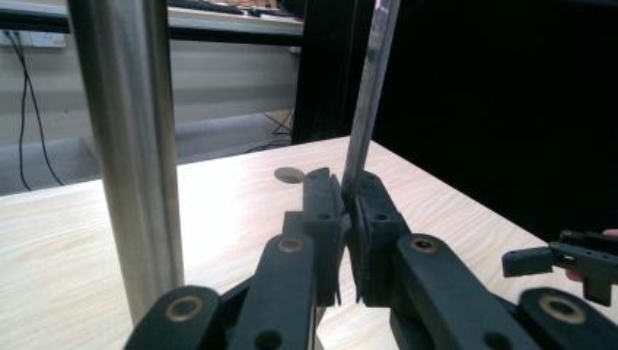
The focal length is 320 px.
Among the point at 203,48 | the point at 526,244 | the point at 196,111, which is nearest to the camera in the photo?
the point at 526,244

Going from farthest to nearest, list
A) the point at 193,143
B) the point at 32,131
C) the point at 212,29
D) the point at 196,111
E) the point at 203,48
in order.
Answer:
the point at 193,143 > the point at 196,111 > the point at 203,48 > the point at 32,131 > the point at 212,29

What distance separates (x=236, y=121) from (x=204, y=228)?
1822mm

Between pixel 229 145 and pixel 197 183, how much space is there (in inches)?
56.14

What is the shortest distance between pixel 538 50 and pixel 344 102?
76.0cm

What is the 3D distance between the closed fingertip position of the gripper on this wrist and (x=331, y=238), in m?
0.04

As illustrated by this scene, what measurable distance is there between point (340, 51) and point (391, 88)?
0.27 m

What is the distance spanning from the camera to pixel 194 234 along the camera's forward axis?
0.35 meters

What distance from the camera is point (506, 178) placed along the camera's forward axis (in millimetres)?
1044

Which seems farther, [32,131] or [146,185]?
[32,131]

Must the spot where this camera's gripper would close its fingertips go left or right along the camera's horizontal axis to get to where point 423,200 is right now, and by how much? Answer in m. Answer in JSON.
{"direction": "right", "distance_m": 0.171}

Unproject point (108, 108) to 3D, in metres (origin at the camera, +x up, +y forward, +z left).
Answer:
(0.015, 0.070, 0.044)

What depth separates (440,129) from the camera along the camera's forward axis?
3.865 ft

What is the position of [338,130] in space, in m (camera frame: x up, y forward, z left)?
(0.221, 1.559, -0.146)

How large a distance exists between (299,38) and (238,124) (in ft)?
3.27

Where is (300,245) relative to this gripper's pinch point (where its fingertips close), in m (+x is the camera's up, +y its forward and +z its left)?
(-0.008, -0.044, 0.011)

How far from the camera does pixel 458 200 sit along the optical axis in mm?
518

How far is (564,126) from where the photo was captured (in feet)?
2.94

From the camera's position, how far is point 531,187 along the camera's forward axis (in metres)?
1.00

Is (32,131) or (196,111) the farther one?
(196,111)

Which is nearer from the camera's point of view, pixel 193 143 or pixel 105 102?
pixel 105 102

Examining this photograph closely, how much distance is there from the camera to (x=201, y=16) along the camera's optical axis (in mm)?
1211

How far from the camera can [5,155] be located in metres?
1.24

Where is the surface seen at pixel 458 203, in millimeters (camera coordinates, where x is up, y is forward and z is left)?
(-45, 508, -240)

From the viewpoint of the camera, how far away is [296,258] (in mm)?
65

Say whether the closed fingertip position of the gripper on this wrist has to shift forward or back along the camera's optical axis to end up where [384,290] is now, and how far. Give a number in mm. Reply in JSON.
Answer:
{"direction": "back", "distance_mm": 33}
